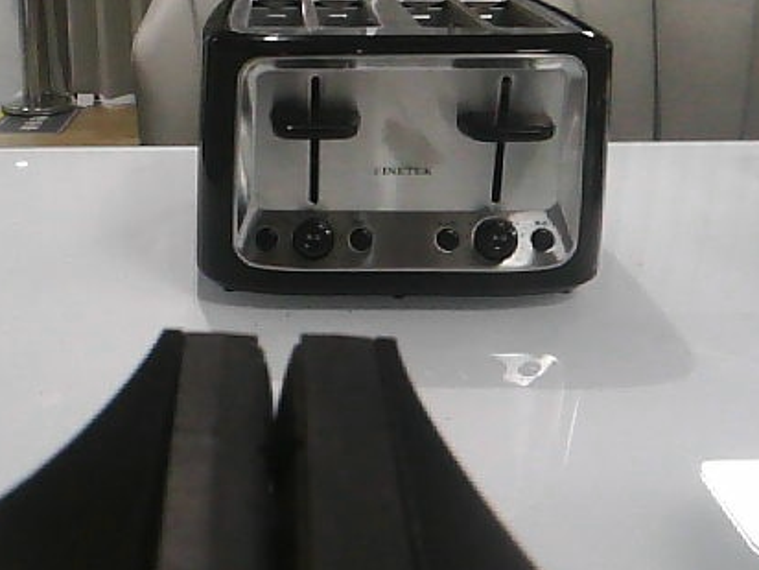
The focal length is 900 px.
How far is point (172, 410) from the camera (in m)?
0.097
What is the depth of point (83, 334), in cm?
55.3
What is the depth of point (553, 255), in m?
0.575
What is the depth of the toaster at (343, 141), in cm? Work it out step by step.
Physical size ≈ 25.0 cm
Edge pixels: (202, 139), (605, 145)
Size in pixels = sqrt((605 - 202)^2 + (145 - 139)^2) = 403 px
Distance = focal length * physical size / size in pixels = 900 * 25.0 / 403 = 55.8 cm
